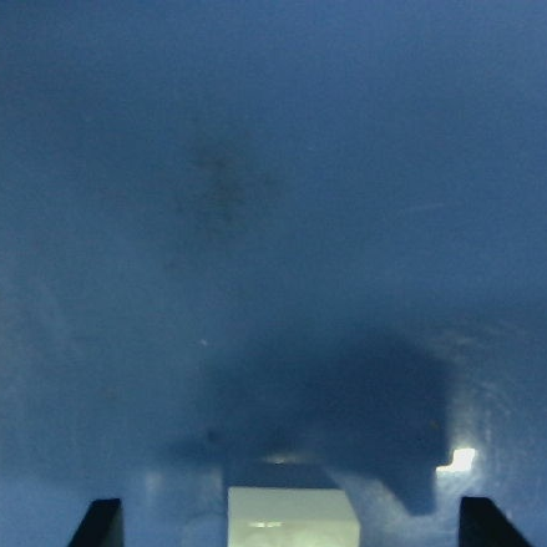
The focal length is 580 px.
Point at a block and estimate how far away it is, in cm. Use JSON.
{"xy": [293, 536], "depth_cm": 16.1}
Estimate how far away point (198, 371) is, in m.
0.18
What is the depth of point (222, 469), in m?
0.18
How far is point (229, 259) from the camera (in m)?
0.17
